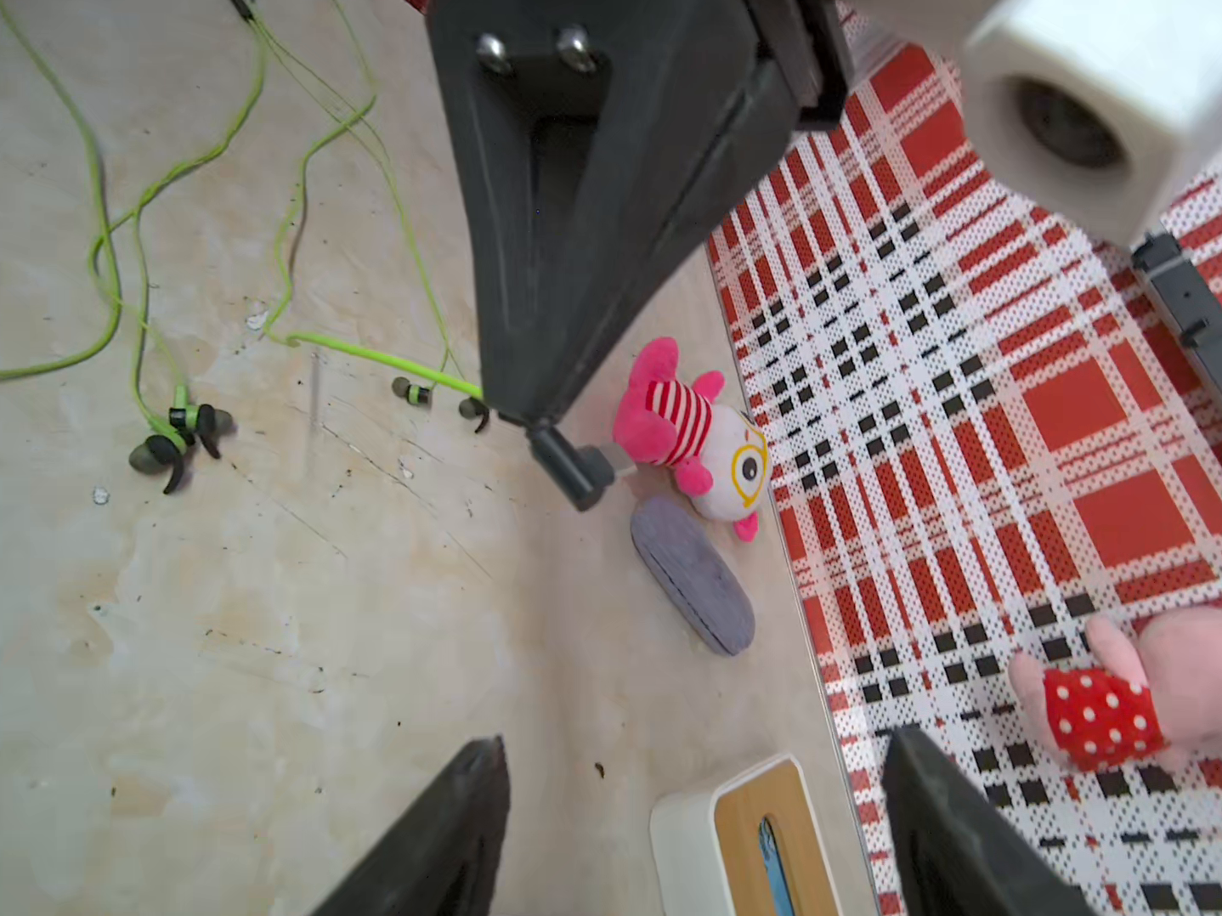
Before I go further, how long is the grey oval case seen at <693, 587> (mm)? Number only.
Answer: 157
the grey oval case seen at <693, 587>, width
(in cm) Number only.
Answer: 6.3
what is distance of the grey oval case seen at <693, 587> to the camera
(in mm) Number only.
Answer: 503
